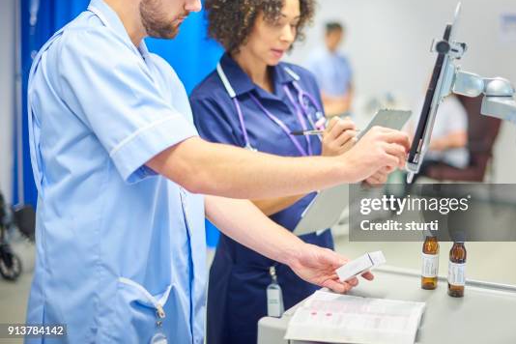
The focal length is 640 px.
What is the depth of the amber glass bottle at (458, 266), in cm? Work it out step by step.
Edges: (458, 241), (455, 297)
True size ~ 13.3 cm
Size in the image = sqrt((458 - 455)**2 + (297 - 241)**2) = 56 px
Depth = focal length * true size / size in the image = 640 * 13.3 / 56 = 152.0 cm
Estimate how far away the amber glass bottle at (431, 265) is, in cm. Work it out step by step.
Edges: (431, 235), (428, 289)
True size ~ 13.2 cm
Size in the image = sqrt((431 - 428)**2 + (289 - 235)**2) = 54 px
Depth = focal length * true size / size in the image = 640 * 13.2 / 54 = 156.4 cm
